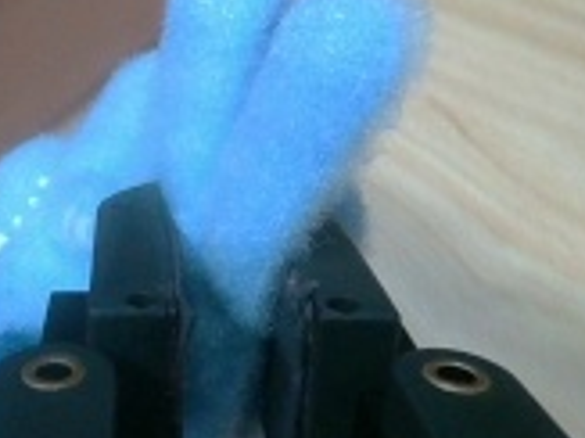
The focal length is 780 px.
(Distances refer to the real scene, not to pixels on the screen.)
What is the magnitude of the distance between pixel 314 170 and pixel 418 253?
163 millimetres

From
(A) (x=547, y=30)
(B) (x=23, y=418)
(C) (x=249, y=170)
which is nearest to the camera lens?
(B) (x=23, y=418)

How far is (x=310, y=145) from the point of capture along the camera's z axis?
72 millimetres

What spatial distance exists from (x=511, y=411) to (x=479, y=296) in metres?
0.161

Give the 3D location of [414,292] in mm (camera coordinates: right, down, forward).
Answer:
(32, 20, 225)

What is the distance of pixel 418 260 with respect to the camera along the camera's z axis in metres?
0.231

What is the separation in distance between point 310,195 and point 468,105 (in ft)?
0.650

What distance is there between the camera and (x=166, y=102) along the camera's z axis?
89mm

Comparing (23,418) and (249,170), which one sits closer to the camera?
(23,418)

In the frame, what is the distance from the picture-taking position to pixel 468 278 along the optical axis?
8.93 inches

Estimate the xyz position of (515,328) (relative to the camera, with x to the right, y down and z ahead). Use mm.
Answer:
(56, 28, 218)

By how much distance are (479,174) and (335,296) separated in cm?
18.3

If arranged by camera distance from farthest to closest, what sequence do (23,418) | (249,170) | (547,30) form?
(547,30), (249,170), (23,418)

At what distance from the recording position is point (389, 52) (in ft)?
0.228

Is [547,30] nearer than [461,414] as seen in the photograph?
No

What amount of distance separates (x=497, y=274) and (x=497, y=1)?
0.110 metres

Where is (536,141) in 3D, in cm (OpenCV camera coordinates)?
(7.1, -2.3, 25.3)

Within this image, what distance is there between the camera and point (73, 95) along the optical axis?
0.262 meters

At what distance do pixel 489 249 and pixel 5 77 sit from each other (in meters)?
0.151

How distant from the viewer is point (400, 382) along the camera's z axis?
0.224 ft

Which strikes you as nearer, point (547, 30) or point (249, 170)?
point (249, 170)

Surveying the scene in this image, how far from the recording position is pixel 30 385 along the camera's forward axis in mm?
60

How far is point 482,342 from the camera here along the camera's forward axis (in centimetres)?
21.6
